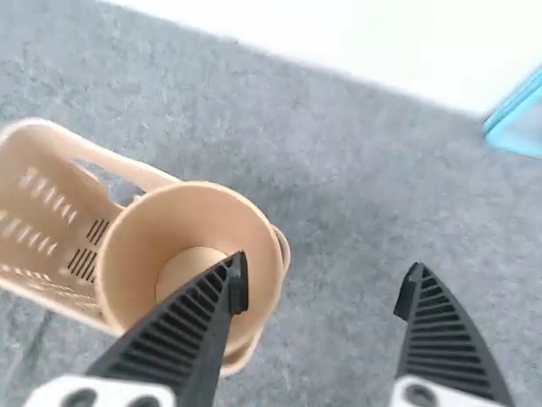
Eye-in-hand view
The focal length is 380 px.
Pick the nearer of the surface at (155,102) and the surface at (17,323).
surface at (17,323)
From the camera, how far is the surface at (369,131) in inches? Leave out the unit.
16.3
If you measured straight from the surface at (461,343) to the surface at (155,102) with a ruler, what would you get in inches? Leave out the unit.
13.9
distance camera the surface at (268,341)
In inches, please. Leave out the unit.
12.8
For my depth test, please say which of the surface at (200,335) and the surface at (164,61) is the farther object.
surface at (164,61)
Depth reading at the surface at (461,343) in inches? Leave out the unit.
3.5
